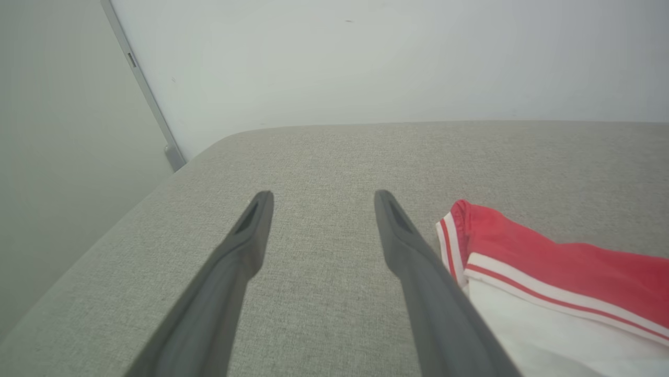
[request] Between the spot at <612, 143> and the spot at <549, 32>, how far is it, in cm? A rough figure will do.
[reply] Approx. 31cm
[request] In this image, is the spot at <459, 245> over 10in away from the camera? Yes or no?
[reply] No
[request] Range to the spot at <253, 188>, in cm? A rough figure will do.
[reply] Approx. 33cm
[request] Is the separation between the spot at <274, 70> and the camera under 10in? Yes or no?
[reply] No
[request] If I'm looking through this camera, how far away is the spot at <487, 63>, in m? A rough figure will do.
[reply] Approx. 0.54m
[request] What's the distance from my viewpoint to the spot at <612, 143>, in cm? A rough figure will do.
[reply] Approx. 31cm
